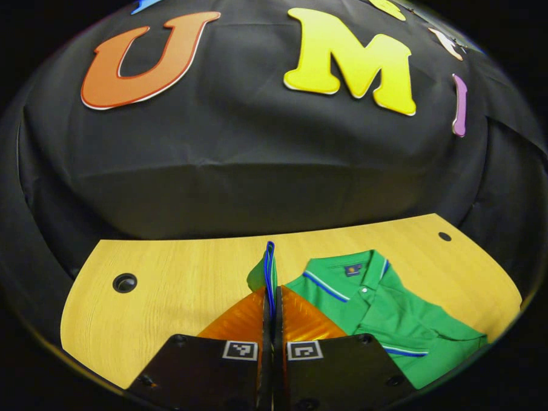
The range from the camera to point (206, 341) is 6.1 cm.
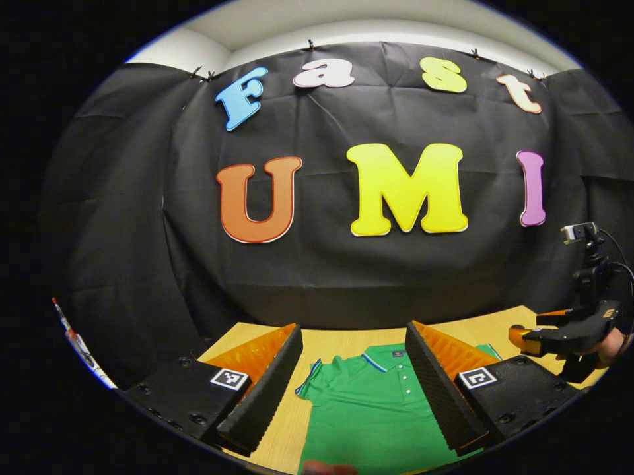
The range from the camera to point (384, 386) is 32.3 cm.
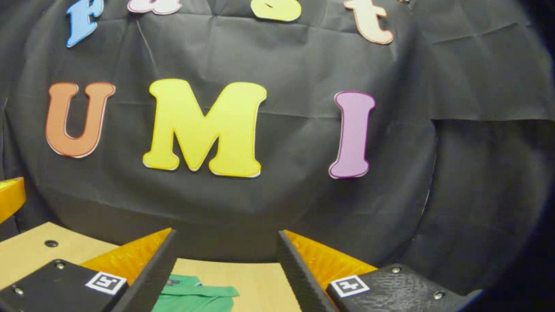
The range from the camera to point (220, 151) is 61.2 cm.
